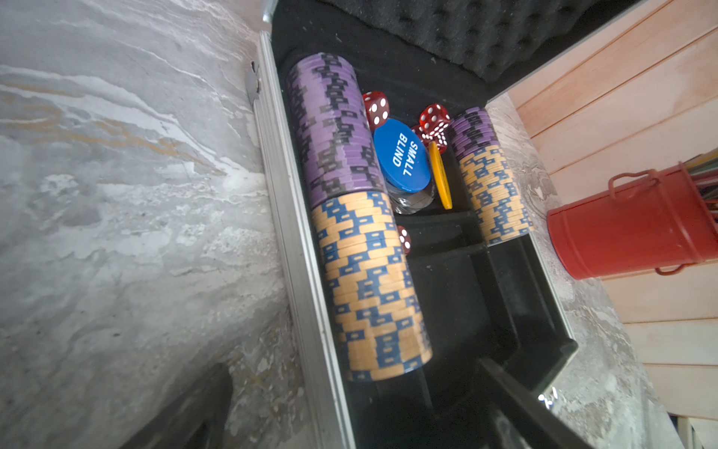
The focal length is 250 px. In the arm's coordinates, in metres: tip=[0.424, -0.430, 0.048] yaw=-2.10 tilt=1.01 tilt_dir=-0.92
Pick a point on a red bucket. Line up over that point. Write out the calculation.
Red bucket: at (644, 225)
Where the gripper would land: (353, 372)
Offset right in the image ~ 0.306 m
Offset up in the image ~ 0.113 m
Image right, in the arm's axes = (cos(yaw), sin(yaw)) = (cos(-2.10), sin(-2.10)) = (-0.505, -0.863)
Image up, in the arm's axes = (-sin(yaw), cos(yaw)) = (0.863, -0.505)
Move = offset right * image right + offset up * image up = 0.306 * (-0.505, -0.863) + 0.113 * (0.863, -0.505) = (-0.057, -0.321) m
Goal = tip + move = (0.424, -0.430) + (-0.057, -0.321) = (0.367, -0.751) m
Length of the move = sqrt((-0.057)**2 + (-0.321)**2) = 0.326 m
Lined up before the move (within 0.02 m)? 0.326 >= 0.02, so no
